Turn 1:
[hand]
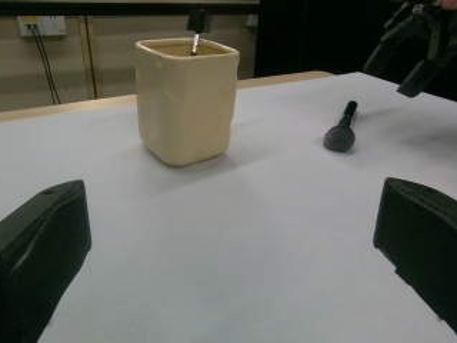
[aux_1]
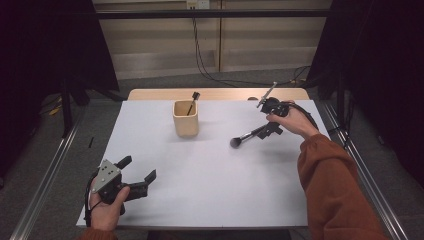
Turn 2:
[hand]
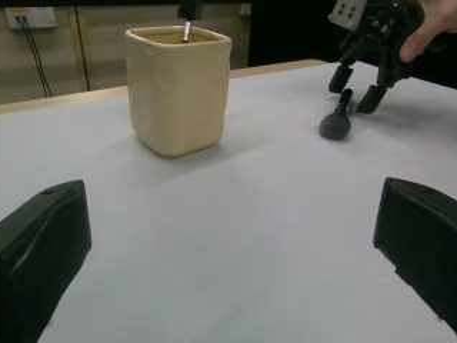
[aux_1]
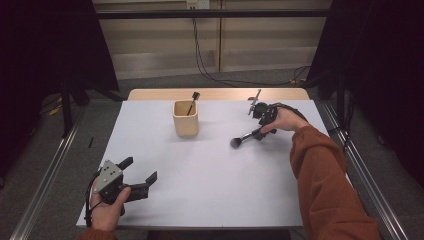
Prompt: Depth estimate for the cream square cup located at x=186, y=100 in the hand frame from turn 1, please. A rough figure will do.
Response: 27 centimetres

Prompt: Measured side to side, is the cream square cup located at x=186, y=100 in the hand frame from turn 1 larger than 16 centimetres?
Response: no

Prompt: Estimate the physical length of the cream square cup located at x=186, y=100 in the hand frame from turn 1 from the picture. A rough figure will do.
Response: 13 centimetres

